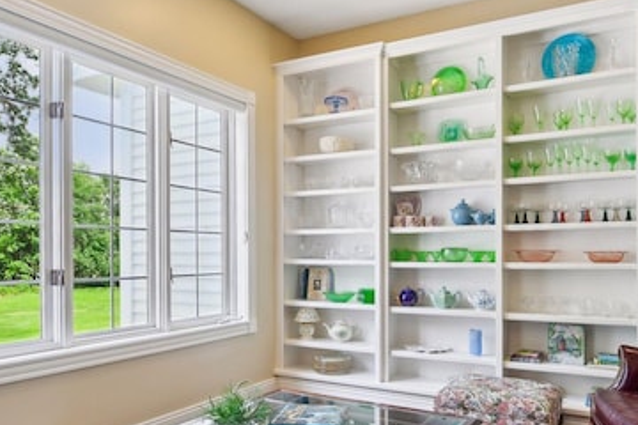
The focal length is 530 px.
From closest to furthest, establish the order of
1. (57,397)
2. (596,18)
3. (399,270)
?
1. (57,397)
2. (596,18)
3. (399,270)

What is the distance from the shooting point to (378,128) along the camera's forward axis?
12.9 ft

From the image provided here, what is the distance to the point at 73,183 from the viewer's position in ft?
9.78

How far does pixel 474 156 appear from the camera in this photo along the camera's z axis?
151 inches

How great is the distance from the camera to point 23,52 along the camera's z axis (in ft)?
9.48

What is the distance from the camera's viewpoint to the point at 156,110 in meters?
3.50

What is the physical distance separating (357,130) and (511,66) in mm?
1264

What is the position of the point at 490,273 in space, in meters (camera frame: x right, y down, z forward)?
(1.24, 0.45, 3.71)

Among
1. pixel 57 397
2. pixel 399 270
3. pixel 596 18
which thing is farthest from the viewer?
pixel 399 270

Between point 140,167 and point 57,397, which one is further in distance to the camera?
point 140,167

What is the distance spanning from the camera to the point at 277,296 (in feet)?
14.0

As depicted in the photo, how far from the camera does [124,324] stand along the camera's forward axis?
10.6 ft

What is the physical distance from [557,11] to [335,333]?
2.68 m

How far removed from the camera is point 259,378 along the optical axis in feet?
13.2

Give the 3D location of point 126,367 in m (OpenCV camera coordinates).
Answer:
(-1.10, 0.90, 3.09)

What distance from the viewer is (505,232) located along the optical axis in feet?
11.4

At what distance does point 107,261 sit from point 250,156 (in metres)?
1.37

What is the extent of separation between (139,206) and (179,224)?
334 mm

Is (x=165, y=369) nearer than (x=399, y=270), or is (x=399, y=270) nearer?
(x=165, y=369)

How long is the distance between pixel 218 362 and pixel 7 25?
226 cm

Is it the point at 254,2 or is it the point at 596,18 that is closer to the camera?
the point at 596,18

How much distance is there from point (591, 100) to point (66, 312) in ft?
11.1

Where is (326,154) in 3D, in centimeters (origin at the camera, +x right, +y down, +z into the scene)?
(8, -42, 418)
